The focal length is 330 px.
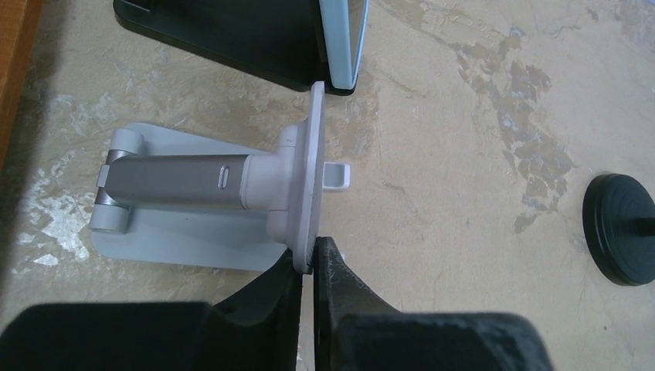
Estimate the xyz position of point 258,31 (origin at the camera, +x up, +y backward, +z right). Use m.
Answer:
(0.096, -0.201, -0.045)

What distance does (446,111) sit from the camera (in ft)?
0.872

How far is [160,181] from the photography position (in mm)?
127

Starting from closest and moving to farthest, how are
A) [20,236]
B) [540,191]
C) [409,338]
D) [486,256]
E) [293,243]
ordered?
[409,338] → [293,243] → [20,236] → [486,256] → [540,191]

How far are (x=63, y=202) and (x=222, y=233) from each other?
0.073 metres

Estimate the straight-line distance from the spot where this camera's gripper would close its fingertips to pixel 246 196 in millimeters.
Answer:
46

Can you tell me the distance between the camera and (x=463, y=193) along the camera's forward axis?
0.258 m

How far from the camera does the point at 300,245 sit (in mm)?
103

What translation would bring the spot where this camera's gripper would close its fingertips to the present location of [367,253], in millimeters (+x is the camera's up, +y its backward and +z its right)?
(-17, -67, 30)

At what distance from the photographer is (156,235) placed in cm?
16.6

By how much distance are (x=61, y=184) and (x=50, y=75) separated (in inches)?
2.13

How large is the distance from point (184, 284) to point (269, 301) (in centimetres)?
10.7

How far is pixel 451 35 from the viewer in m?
0.284

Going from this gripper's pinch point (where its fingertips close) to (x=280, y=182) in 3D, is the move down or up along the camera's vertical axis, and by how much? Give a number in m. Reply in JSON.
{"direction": "up", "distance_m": 0.027}

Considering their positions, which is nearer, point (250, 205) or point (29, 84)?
point (250, 205)

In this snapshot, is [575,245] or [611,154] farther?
[611,154]

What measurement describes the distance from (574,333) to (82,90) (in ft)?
1.300

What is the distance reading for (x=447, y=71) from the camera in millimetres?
274

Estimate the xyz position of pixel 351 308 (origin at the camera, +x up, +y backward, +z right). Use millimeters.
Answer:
(-27, -75, 4)

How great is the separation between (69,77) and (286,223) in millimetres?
143

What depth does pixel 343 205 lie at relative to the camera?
0.700 ft

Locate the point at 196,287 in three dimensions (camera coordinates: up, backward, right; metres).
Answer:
(-0.051, -0.170, -0.070)

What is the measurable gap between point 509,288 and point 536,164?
11.9 cm

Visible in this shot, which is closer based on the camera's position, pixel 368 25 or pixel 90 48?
pixel 90 48

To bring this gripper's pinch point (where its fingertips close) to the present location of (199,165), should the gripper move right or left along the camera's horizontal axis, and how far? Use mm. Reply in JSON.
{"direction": "left", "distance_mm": 41}

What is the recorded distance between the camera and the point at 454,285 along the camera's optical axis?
0.240 m

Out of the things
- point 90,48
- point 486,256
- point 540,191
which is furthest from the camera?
point 540,191
